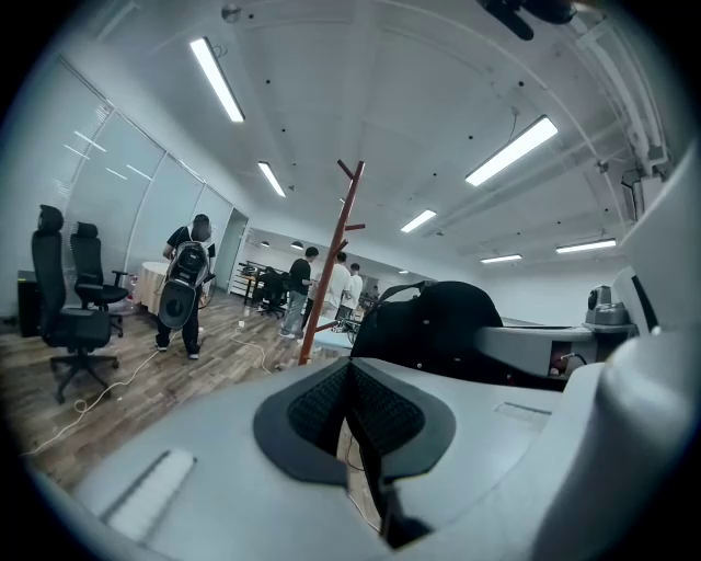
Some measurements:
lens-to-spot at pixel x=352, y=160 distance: 3.0 metres
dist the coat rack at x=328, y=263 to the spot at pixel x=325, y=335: 1.0 metres
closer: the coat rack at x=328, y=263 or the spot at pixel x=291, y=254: the coat rack at x=328, y=263
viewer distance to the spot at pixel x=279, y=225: 4.6 metres
